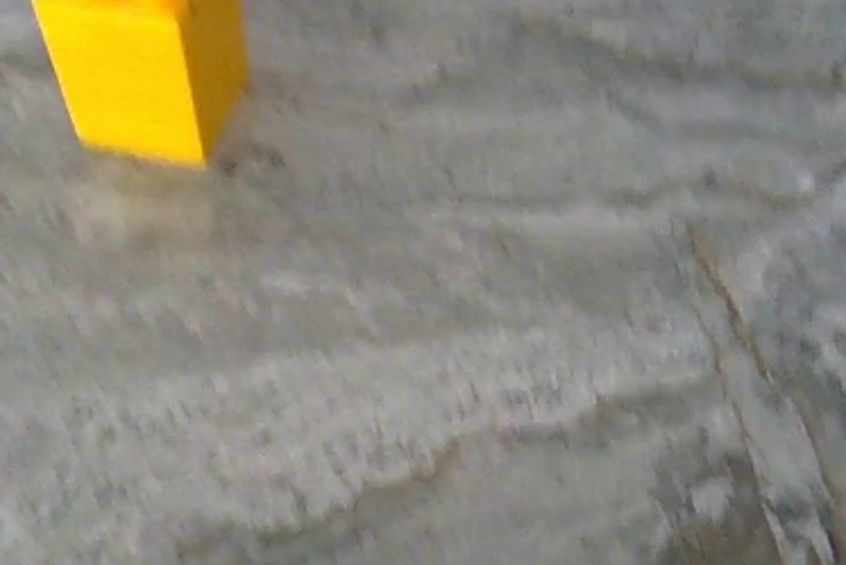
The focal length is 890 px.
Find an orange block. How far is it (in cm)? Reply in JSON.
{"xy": [139, 32], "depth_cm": 17.5}
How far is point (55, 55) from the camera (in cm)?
18.5
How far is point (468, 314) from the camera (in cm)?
18.0
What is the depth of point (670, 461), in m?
0.162
